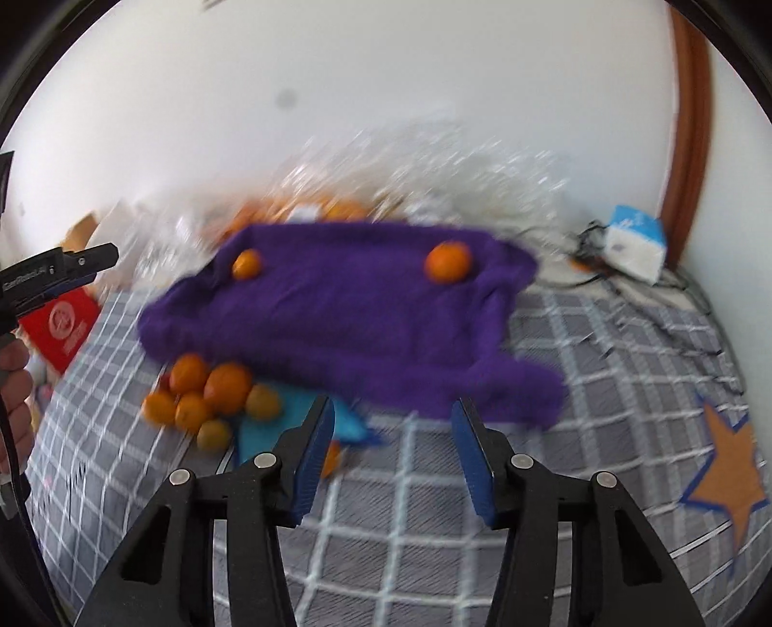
Q: To photograph it on a seamless paper sweep, which of the purple towel at (341, 312) or the small orange at (448, 264) would need the shorter sheet? Answer in JSON.
A: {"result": "the small orange"}
Q: Held up at the same distance, which would hide a larger area of the wall behind it, the small orange at (448, 264) or the purple towel at (341, 312)? Answer in JSON.
A: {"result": "the purple towel"}
Q: If this photo were rotated 90 degrees clockwise, would the tangerine at (188, 373) be below or above the small orange at (448, 264)? Answer in JSON.
A: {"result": "above"}
Q: If the small orange at (448, 264)'s image x-coordinate (increasing rightward) were mistakenly reported using the tangerine at (188, 373)'s, would the value be too small or too large? Answer in JSON.
A: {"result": "too small"}
